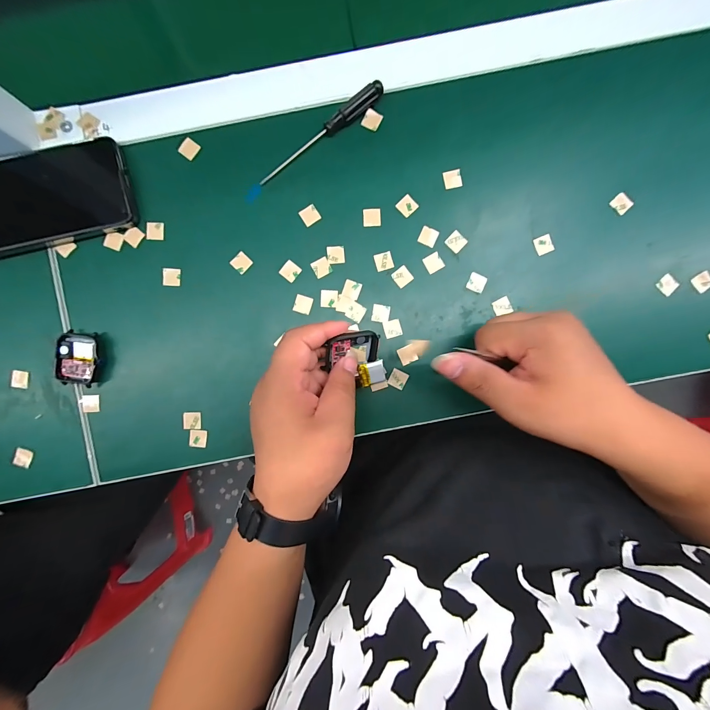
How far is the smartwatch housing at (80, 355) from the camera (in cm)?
28.7
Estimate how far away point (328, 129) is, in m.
0.274
